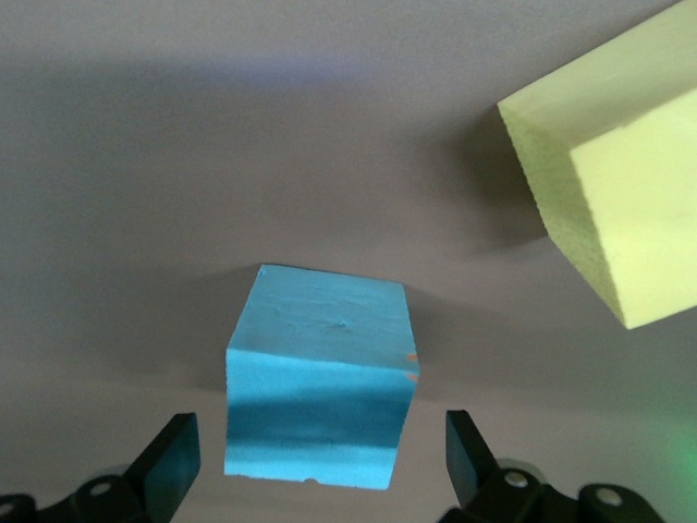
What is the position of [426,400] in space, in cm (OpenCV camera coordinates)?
(3.9, 7.1, 21.7)

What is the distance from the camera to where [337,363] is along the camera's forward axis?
126mm

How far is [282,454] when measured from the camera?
5.63 inches

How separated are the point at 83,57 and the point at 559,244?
0.591 feet

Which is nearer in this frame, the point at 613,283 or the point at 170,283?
the point at 613,283

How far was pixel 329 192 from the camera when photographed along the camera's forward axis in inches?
6.46

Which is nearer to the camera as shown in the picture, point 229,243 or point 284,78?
point 284,78

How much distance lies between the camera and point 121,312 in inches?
7.78

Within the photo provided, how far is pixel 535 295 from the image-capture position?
183 millimetres

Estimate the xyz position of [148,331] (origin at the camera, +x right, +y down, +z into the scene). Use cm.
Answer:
(-9.8, 3.3, 20.3)

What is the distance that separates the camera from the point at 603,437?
0.225 metres

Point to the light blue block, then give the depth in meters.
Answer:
(318, 376), 0.128 meters

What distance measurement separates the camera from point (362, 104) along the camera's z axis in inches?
5.78

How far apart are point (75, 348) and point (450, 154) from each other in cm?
20.1

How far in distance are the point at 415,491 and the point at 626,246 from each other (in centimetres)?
21.1

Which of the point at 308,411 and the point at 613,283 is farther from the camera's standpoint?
the point at 308,411

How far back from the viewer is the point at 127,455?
25.1 cm
